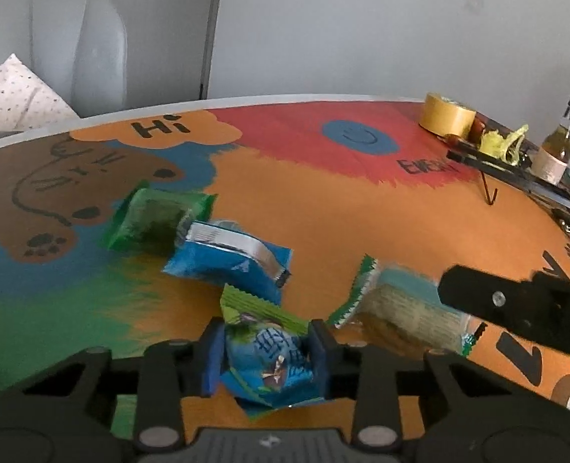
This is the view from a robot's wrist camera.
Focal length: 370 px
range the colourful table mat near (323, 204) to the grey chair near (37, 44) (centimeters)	84
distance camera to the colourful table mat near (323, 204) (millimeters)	283
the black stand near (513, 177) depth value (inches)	16
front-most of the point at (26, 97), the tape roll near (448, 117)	tape roll near (448, 117)
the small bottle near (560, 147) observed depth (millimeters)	419
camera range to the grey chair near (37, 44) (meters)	0.66
